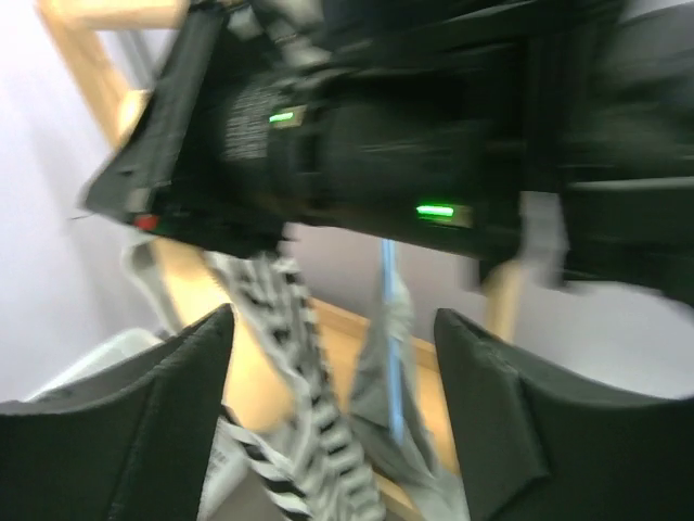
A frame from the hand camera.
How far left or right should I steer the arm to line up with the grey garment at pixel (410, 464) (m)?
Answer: right by 0.076 metres
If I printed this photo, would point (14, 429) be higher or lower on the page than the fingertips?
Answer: lower
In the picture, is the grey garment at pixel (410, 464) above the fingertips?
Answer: no
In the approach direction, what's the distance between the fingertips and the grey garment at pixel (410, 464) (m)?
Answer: ~0.053 metres
